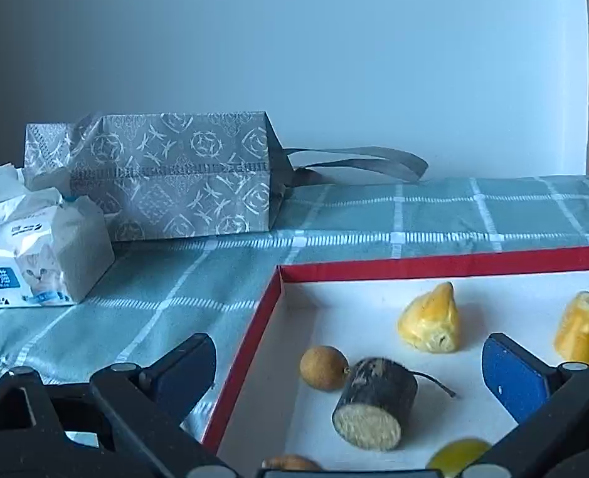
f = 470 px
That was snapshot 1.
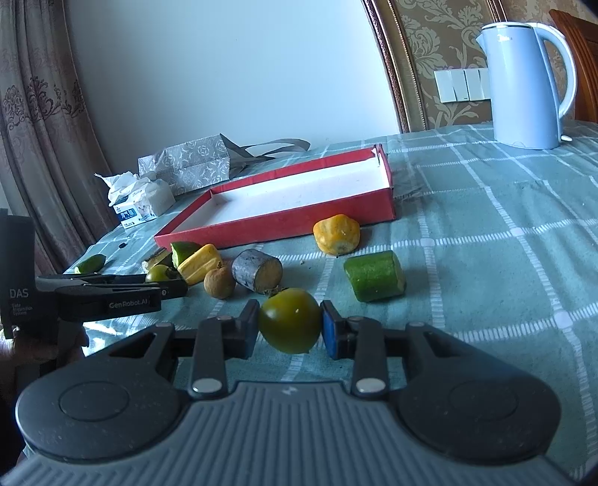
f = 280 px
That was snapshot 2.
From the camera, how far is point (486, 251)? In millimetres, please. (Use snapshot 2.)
The depth is 183 millimetres.

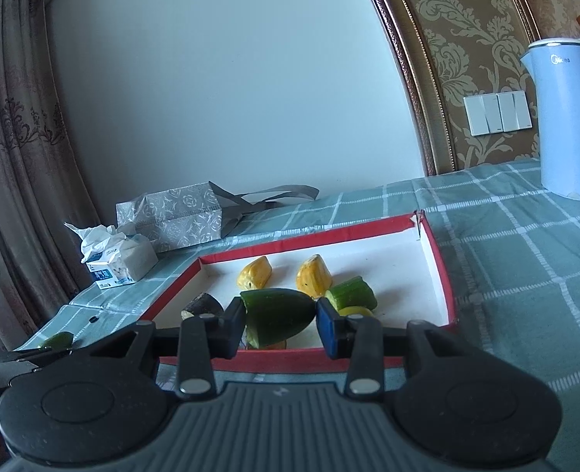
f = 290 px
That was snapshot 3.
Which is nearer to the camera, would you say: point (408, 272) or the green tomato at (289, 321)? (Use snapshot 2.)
Closer: the green tomato at (289, 321)

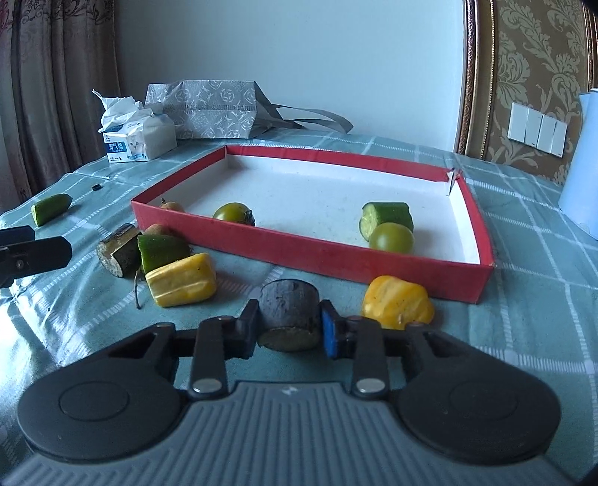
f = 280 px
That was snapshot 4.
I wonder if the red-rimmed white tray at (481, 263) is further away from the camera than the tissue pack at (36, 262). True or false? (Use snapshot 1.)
False

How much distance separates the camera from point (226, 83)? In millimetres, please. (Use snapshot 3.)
Roughly 708 millimetres from the viewpoint.

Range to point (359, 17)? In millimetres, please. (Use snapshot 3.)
Roughly 529 millimetres from the viewpoint.

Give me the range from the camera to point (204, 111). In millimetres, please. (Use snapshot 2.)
About 875 millimetres.

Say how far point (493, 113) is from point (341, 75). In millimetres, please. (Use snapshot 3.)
Roughly 372 millimetres in a straight line.

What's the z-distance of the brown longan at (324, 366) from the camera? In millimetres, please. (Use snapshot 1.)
Approximately 244 millimetres.

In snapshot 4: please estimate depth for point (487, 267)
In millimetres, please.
It's about 144 millimetres away.

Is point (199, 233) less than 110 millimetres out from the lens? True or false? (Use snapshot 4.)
False

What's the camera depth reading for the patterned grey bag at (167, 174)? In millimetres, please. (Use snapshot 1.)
About 457 millimetres from the camera.

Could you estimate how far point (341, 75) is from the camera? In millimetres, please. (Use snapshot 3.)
Estimated at 615 millimetres.

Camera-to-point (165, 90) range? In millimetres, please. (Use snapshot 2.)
Roughly 866 millimetres.

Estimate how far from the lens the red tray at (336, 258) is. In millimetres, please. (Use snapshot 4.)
I'd say 180 millimetres.

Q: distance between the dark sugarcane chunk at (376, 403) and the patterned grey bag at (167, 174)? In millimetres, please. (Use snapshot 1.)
About 337 millimetres apart.

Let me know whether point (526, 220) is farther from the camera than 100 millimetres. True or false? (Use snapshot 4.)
True

